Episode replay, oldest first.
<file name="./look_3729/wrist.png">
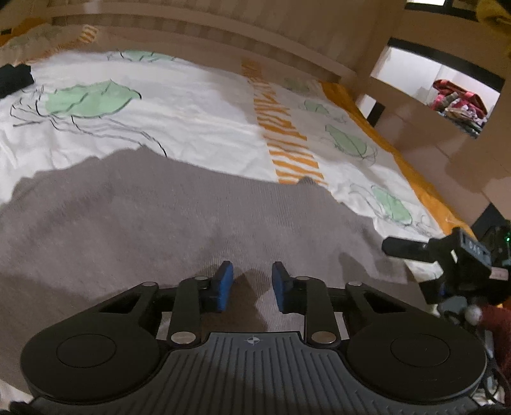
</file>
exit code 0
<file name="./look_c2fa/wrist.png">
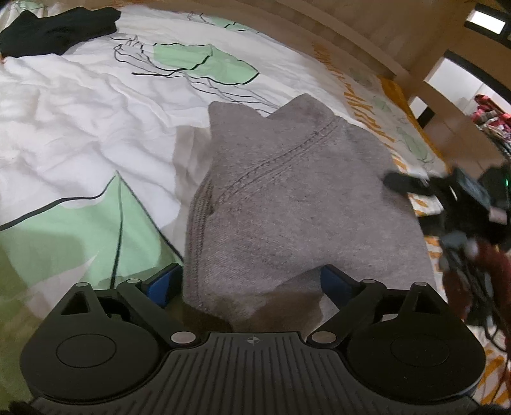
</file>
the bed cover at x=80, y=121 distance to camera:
17.8 cm.
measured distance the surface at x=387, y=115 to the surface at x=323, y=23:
66.1 cm.
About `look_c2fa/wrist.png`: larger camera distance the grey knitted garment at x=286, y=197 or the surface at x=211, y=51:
The surface at x=211, y=51.
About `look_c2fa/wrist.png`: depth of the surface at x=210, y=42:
47.9 cm.
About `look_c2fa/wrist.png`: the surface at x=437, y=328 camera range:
5.5 cm.
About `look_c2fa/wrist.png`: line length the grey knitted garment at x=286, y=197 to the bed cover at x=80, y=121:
21.2 cm.
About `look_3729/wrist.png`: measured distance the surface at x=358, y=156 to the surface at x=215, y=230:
52.6 cm.
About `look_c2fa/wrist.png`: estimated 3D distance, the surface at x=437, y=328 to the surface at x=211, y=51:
59.2 cm.
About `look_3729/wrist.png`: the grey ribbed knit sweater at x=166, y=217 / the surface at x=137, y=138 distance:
17.2 cm.
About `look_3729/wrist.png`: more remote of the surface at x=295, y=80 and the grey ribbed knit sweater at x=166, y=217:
The surface at x=295, y=80.
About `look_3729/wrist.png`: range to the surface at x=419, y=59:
103.4 cm.
